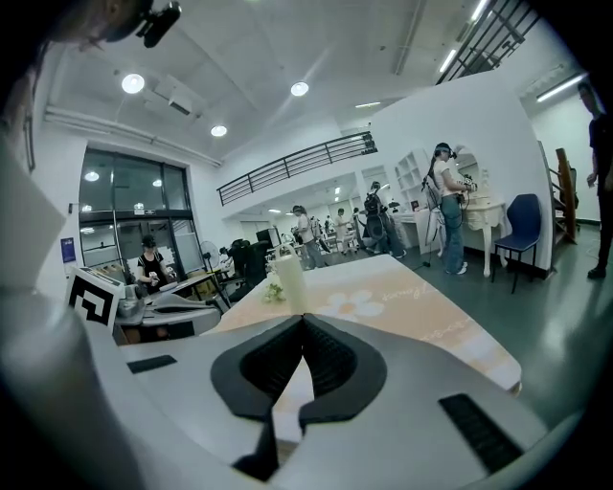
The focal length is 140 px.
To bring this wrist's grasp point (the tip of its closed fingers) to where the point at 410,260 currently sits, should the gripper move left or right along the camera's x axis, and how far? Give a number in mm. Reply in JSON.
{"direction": "right", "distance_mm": 1911}

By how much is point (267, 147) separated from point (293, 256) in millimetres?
5919

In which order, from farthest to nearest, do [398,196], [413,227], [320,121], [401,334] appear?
[320,121] → [398,196] → [413,227] → [401,334]

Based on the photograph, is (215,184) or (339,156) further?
(215,184)

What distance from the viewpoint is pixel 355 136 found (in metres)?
4.110

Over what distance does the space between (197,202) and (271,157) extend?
3.136 m

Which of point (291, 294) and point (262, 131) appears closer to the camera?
point (291, 294)

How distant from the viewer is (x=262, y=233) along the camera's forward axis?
3.326m

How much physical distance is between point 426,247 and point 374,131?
11.909 ft

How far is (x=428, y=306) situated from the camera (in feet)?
0.827

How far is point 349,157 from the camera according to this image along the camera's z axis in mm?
4217

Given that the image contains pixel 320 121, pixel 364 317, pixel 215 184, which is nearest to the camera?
pixel 364 317

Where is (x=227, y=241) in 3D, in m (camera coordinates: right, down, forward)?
(-3.135, -0.081, 5.568)

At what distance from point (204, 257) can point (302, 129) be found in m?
5.324

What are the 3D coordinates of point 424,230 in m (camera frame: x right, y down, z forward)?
(2.101, -0.234, 2.079)

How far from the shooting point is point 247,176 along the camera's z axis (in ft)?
16.768

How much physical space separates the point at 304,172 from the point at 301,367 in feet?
16.594

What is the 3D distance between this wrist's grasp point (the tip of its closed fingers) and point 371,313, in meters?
0.290

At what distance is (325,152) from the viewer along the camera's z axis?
4.437 m

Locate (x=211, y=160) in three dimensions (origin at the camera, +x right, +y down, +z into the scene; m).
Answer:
(-3.794, -3.430, 4.875)

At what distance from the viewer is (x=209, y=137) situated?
157.15 inches

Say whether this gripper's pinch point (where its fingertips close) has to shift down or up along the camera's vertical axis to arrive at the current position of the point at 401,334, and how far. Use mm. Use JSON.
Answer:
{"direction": "down", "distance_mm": 120}

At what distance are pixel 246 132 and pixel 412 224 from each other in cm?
612.4

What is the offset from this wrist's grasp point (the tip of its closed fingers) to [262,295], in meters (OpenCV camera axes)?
(-0.172, 0.175, 0.500)

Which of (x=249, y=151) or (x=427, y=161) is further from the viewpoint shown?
(x=249, y=151)

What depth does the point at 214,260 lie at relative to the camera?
3.798 meters

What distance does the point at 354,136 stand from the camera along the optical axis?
411.4cm
